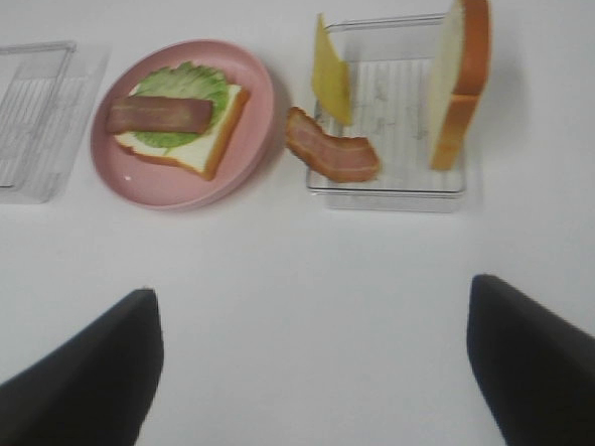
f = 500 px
- fingertip line-up move for the bread slice at pixel 461,60 (cm; use signs: + is right and up): 11.4, 2.8
- the plate at pixel 159,186 lateral side vs the fingertips: left
- the bread slice at pixel 461,60 camera depth (cm): 35.4
- hand lateral shift for the bacon at pixel 347,159 (cm; use signs: + is right): 4.7
- the plate at pixel 159,186 forward distance from tips along the approach axis (cm): 38.4
- fingers to the bacon at pixel 347,159 forward along the approach axis (cm): 34.9
